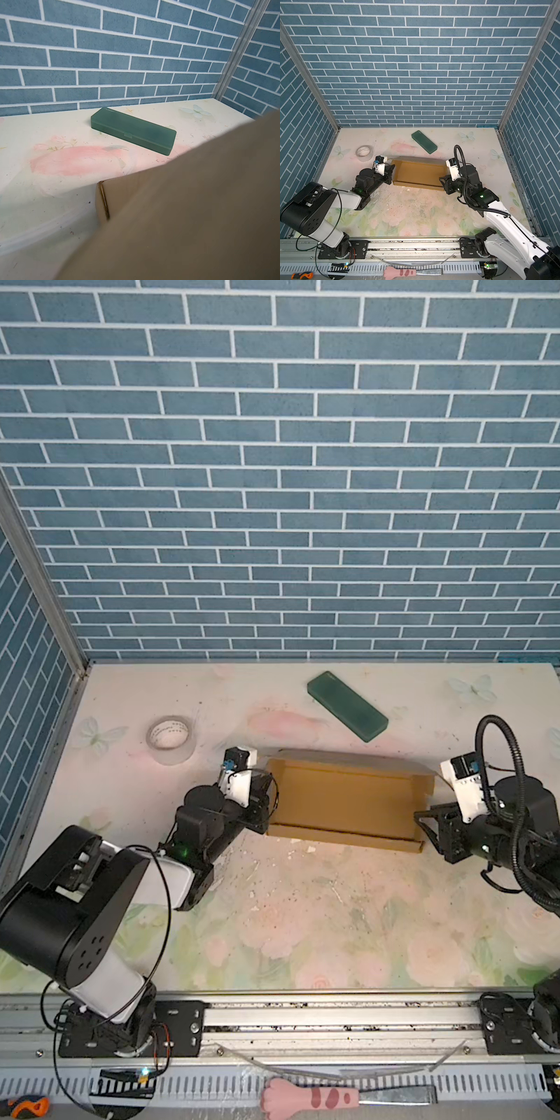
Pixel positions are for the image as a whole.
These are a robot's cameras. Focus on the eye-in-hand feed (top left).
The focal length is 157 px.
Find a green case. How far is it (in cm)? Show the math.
Pixel: (132, 129)
Edges: (92, 114), (173, 144)
Apparent size = √((173 − 92)² + (144 − 114)²) = 86 px
Actual size ≈ 19.8 cm
Depth = focal length × actual size ÷ apparent size = 157 × 19.8 ÷ 86 = 36.1 cm
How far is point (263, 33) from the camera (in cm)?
58.5
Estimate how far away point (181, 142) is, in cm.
39.3
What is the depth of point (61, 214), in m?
0.215
